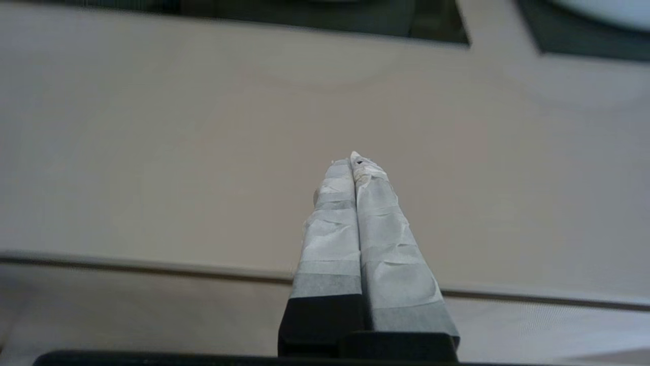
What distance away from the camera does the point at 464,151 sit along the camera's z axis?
282mm

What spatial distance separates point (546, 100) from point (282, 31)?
279 mm

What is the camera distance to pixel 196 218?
0.764ft

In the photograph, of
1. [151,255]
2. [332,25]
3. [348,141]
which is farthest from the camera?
[332,25]

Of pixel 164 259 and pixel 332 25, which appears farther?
pixel 332 25

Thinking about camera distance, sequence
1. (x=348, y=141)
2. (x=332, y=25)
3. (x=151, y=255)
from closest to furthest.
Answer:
(x=151, y=255), (x=348, y=141), (x=332, y=25)

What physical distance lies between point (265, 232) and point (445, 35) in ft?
0.979

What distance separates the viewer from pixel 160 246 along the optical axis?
0.220 m

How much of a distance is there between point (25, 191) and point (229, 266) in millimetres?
161

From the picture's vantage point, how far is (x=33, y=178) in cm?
23.9

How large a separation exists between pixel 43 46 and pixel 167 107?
0.499 ft

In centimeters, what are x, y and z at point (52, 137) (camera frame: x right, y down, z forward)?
(-22.0, -3.8, 25.9)

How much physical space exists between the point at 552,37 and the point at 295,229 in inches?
14.93

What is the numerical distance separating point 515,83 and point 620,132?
10.5cm

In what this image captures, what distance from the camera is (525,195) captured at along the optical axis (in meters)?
0.263

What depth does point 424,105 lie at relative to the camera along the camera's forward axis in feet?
1.005

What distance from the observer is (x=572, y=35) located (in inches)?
14.99

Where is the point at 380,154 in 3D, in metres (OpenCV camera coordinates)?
(0.045, -0.026, 0.276)

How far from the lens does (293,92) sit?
0.996ft

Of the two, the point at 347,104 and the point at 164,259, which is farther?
the point at 347,104

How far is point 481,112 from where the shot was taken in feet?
1.010

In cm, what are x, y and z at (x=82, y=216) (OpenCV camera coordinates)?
(-17.2, 2.2, 22.7)

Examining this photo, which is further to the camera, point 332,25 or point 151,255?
point 332,25
